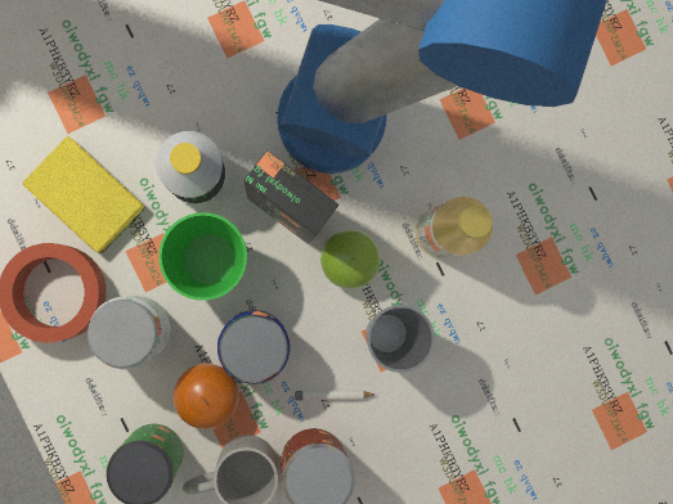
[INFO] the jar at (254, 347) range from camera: 954 mm.
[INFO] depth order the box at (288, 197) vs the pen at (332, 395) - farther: The pen.
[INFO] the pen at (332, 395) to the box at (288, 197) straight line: 272 mm.
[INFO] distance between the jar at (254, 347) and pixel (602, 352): 411 mm.
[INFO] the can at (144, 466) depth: 914 mm.
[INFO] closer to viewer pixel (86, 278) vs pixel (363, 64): Pixel (363, 64).
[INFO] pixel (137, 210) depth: 1018 mm.
